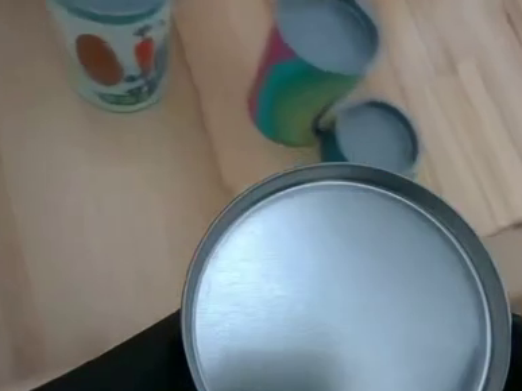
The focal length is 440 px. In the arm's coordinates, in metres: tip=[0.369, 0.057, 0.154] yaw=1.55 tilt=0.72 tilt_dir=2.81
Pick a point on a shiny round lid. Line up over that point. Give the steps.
Shiny round lid: pixel (345, 324)
Going straight down, the gripper lands at: (343, 320)
Offset right in the image ≈ -0.006 m
Offset up in the image ≈ -0.004 m
Image right, in the arm's axes = (cos(yaw), sin(yaw)) = (cos(1.55), sin(1.55)) = (0.021, 1.000)
Image up, in the arm's axes = (-sin(yaw), cos(yaw)) = (-1.000, 0.021)
Move = offset right × image right + offset up × image up = -0.006 × (0.021, 1.000) + (-0.004) × (-1.000, 0.021) = (0.004, -0.006) m
Goal = tip + move = (0.369, 0.057) + (0.004, -0.006) = (0.373, 0.051) m
Length of the move = √(0.004² + (-0.006)²) = 0.007 m
Already lined up (within 0.02 m)? 0.007 < 0.02, so yes
